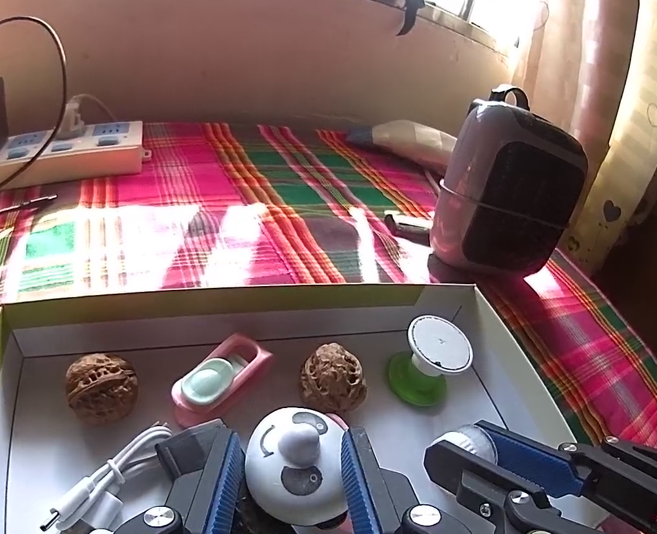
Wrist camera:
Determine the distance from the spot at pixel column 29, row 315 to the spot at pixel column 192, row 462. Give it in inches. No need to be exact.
Roughly 4 in in a straight line.
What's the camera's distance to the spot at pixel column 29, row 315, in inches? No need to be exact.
The spot at pixel column 29, row 315 sits about 5 in away.
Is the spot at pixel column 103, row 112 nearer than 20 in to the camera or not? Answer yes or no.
Yes.
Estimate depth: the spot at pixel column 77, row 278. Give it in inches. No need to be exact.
It's roughly 7 in from the lens.
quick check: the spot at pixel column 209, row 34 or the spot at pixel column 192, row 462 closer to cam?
I'd say the spot at pixel column 192, row 462.
